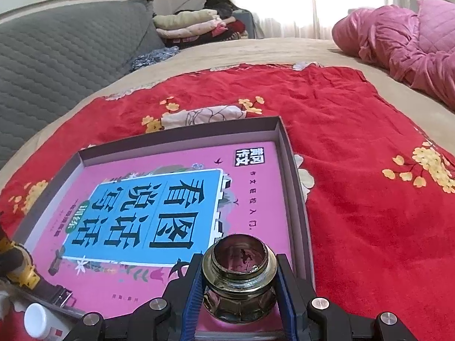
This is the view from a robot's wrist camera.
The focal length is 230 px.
The distance between the camera and the red blanket near (407, 238) comes out to 15 cm.
The span of the metal jar from edge to edge is 3 cm.
